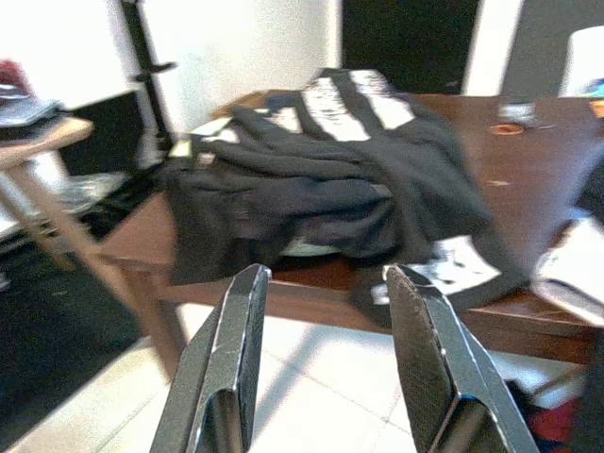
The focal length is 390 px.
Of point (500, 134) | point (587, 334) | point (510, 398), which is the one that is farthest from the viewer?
point (500, 134)

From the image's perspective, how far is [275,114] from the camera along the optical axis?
0.499 metres

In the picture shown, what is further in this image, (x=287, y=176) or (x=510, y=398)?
(x=287, y=176)

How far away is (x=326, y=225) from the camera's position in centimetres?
34.6

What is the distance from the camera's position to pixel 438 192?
36.5 cm

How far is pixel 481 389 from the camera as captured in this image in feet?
0.220

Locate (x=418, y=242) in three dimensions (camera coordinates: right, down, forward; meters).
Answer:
(0.101, 0.014, 0.346)

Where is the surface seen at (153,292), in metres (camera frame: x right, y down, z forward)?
(-0.204, 0.088, 0.517)

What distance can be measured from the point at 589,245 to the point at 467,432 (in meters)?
0.376

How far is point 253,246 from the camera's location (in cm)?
38.5

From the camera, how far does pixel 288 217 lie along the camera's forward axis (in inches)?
13.79

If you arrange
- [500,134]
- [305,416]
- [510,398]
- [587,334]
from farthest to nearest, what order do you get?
[305,416] → [500,134] → [587,334] → [510,398]

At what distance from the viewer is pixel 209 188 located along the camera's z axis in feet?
1.320

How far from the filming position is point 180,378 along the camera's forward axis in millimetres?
70

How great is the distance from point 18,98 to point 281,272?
878 mm

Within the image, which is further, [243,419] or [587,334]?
[587,334]

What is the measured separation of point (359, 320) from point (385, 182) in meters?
0.139

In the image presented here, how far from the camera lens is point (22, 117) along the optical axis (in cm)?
83.2

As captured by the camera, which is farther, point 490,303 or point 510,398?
point 490,303

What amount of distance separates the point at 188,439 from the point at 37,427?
3.965ft

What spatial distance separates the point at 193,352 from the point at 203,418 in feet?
0.047

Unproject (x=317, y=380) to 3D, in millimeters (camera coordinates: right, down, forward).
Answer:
(30, 412, 1030)

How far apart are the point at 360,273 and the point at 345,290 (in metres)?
0.022
